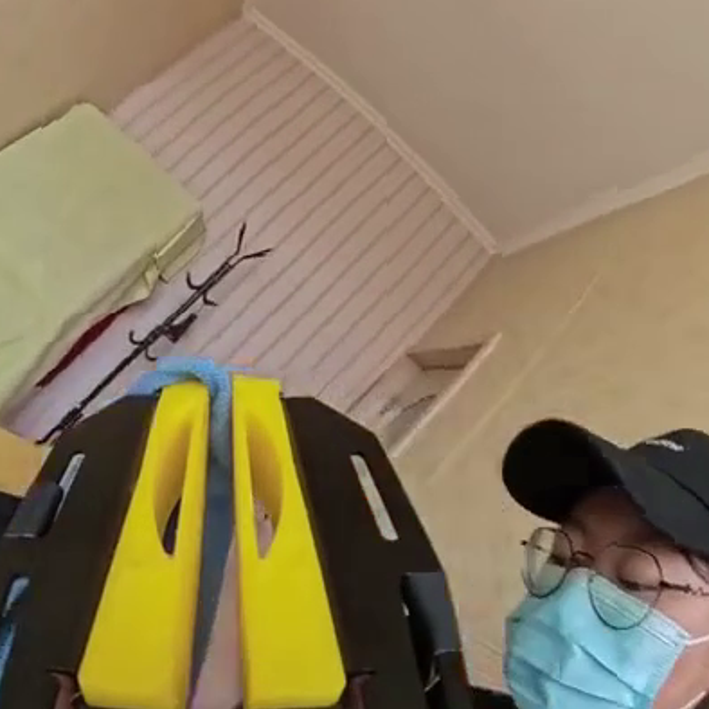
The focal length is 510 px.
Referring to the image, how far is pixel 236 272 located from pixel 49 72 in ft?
4.272

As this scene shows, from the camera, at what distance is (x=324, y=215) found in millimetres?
2683

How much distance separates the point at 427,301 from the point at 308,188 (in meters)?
0.886

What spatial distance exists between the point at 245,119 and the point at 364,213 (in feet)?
2.680

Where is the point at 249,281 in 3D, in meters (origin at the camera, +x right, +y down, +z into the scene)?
(-0.523, -0.372, 2.533)

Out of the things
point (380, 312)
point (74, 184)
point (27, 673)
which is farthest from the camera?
point (380, 312)

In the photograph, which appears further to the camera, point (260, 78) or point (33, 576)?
point (260, 78)

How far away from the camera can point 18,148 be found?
1828 millimetres

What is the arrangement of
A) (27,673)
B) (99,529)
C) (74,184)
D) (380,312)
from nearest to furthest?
(27,673) → (99,529) → (74,184) → (380,312)

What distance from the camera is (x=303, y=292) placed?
103.37 inches

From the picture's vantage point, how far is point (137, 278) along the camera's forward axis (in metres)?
2.168

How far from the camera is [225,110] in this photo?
2.536 metres

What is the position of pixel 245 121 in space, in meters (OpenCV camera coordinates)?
(-0.536, -1.266, 2.569)

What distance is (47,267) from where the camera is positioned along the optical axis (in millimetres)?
1843

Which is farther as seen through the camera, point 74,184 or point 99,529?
point 74,184

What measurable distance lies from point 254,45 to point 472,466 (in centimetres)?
251.2

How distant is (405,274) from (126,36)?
1.856 metres

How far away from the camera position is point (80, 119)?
2006mm

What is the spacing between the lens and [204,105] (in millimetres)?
2498

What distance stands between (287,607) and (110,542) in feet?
0.099

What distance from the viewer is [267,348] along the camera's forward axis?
2548 millimetres

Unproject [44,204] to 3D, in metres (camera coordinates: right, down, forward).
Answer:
(-1.296, -0.678, 1.864)
